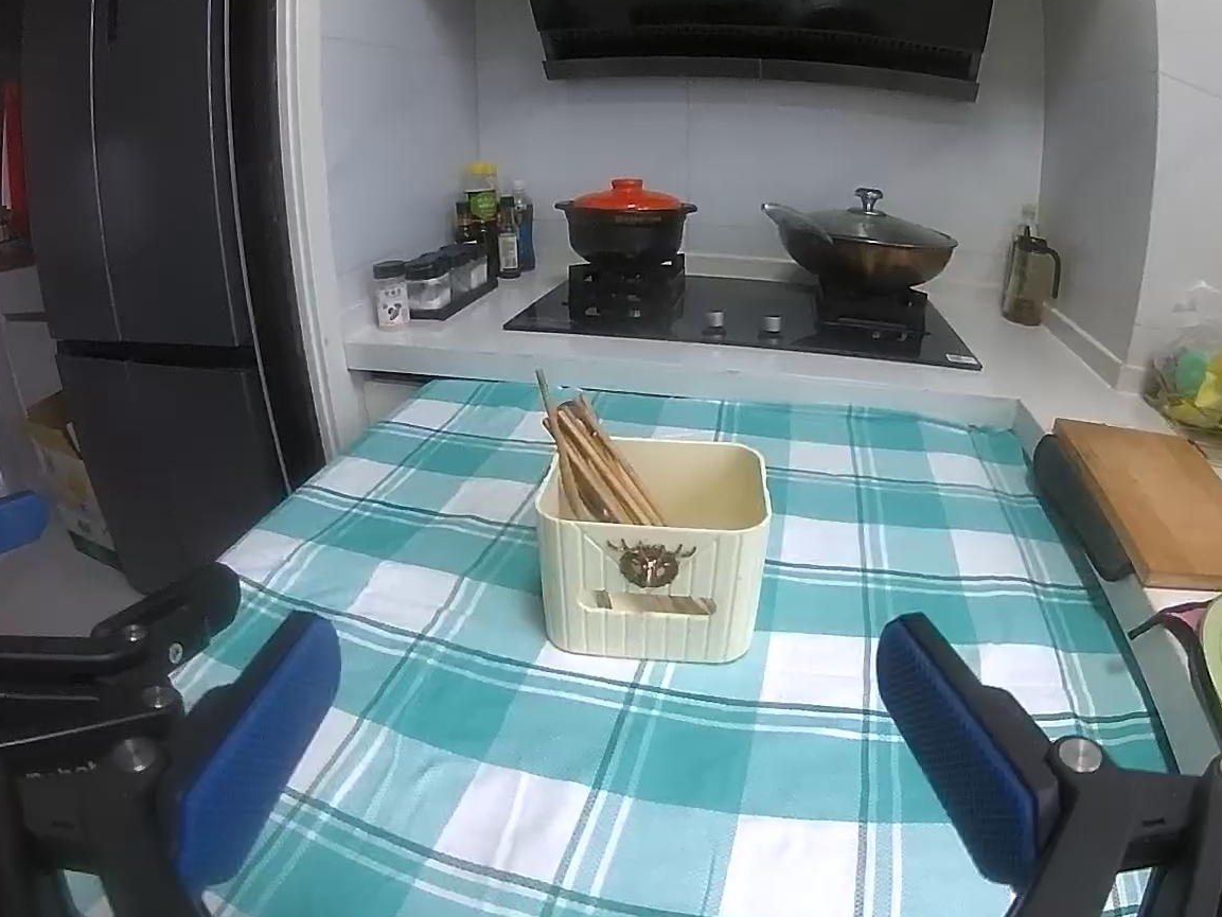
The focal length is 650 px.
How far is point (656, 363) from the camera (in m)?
0.879
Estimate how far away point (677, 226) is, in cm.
109.1
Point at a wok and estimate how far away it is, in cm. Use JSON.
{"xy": [867, 250], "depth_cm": 90.1}
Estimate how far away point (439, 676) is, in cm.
44.6
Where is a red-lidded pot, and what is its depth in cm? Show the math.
Position in the image: (625, 226)
Opposite edges: (567, 223), (684, 223)
Apparent size = 684 - 567 = 117 px
True size ≈ 20.0 cm
Distance = focal length × true size / apparent size = 650 × 20.0 / 117 = 111.1 cm
